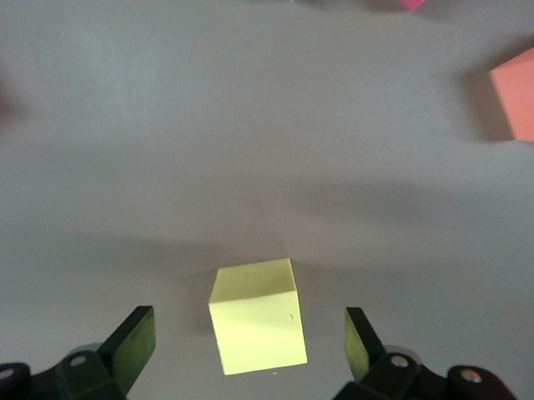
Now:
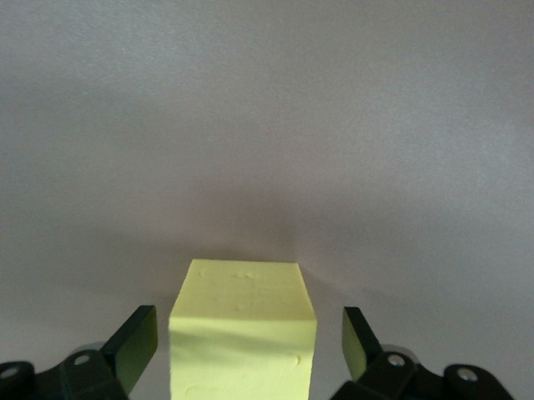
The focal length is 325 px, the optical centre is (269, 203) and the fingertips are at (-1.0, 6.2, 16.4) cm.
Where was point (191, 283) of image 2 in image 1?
[220, 283]
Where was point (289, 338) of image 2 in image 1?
[282, 304]
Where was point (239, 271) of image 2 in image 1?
[249, 270]
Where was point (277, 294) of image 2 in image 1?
[275, 280]
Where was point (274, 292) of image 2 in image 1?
[272, 279]
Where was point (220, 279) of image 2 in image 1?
[238, 277]
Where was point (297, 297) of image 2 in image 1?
[287, 279]
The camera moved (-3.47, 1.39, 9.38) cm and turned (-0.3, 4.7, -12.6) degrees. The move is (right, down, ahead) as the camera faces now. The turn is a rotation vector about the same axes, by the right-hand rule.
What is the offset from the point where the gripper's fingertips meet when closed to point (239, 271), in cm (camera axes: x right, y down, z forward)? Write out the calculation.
In image 1: (249, 270)
Lens distortion: small
Without the rotation = (249, 270) rotated by (0.3, -4.7, 12.6) degrees = (208, 260)
Parallax in x = 208 − 239 = -31 px
Pixels from centre = 208 − 269 = -61 px
Depth = (focal length × move right − pixels from centre × move ahead) / parallax = (325 × (-3.47) − (-61) × 9.38) / (-31) = (-1127.75 − (-572.18)) / (-31) = -555.57 / (-31) = 17.9 cm
Right of the camera = (x − centre x) × depth / focal length = (239 − 269) × 17.9 / 325 = -1.7 cm
Down from the camera = (y − centre y) × depth / focal length = (271 − 203) × 17.9 / 325 = 3.7 cm
From the fingertips = (right, down, depth) − fingertips = (-1.7, 3.7, 17.9) − (-1.0, 6.2, 16.4) = (-0.7, -2.5, 1.5) cm
Between the fingers? no
